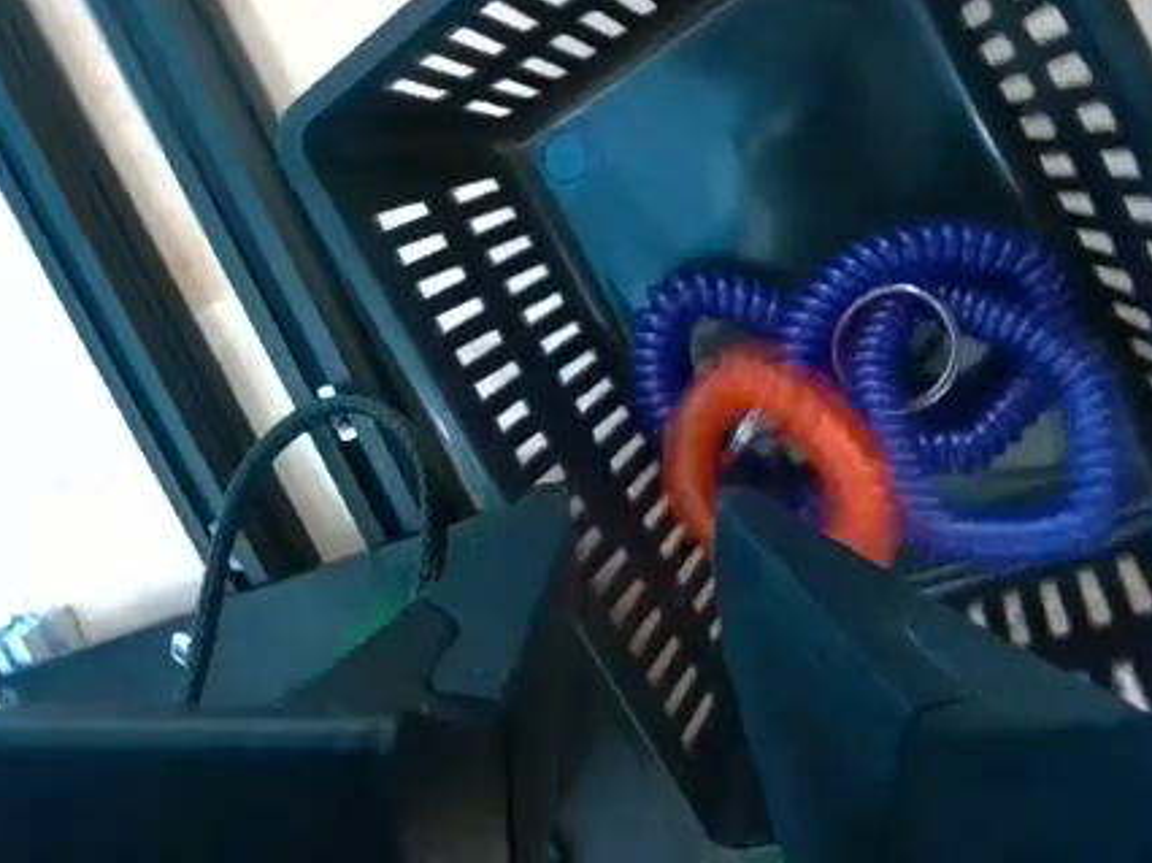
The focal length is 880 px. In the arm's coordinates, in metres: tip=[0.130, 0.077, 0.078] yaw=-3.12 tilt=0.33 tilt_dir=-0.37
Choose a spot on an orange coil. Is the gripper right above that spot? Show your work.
Orange coil: pixel (750, 385)
Where the gripper would land: (707, 415)
Offset right in the image ≈ 0.007 m
Offset up in the image ≈ 0.007 m
Image right, in the arm's axes = (cos(yaw), sin(yaw)) = (cos(-3.12), sin(-3.12)) = (-1.000, -0.022)
Image up, in the arm's axes = (-sin(yaw), cos(yaw)) = (0.022, -1.000)
Move = offset right × image right + offset up × image up = 0.007 × (-1.000, -0.022) + 0.007 × (0.022, -1.000) = (-0.007, -0.007) m
Target = tip + move = (0.130, 0.077) + (-0.007, -0.007) = (0.123, 0.070) m
Distance to move = √((-0.007)² + (-0.007)²) = 0.010 m
Lined up (within 0.02 m)? 0.010 < 0.02, so yes
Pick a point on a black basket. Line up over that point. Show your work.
Black basket: pixel (745, 74)
Where the gripper would land: (707, 415)
Offset right in the image ≈ 0.002 m
Offset up in the image ≈ 0.063 m
Image right, in the arm's axes = (cos(yaw), sin(yaw)) = (cos(-3.12), sin(-3.12)) = (-1.000, -0.022)
Image up, in the arm's axes = (-sin(yaw), cos(yaw)) = (0.022, -1.000)
Move = offset right × image right + offset up × image up = 0.002 × (-1.000, -0.022) + 0.063 × (0.022, -1.000) = (-0.001, -0.063) m
Target = tip + move = (0.130, 0.077) + (-0.001, -0.063) = (0.129, 0.014) m
Distance to move = √((-0.001)² + (-0.063)²) = 0.063 m
Already lined up (within 0.02 m)? 0.063 ≥ 0.02, so no
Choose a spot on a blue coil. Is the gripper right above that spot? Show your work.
Blue coil: pixel (1050, 534)
Where the gripper would land: (707, 415)
Offset right in the image ≈ 0.059 m
Offset up in the image ≈ -0.014 m
Image right, in the arm's axes = (cos(yaw), sin(yaw)) = (cos(-3.12), sin(-3.12)) = (-1.000, -0.022)
Image up, in the arm's axes = (-sin(yaw), cos(yaw)) = (0.022, -1.000)
Move = offset right × image right + offset up × image up = 0.059 × (-1.000, -0.022) + (-0.014) × (0.022, -1.000) = (-0.059, 0.013) m
Target = tip + move = (0.130, 0.077) + (-0.059, 0.013) = (0.071, 0.090) m
Distance to move = √((-0.059)² + 0.013²) = 0.060 m
Lined up (within 0.02 m)? 0.060 ≥ 0.02, so no
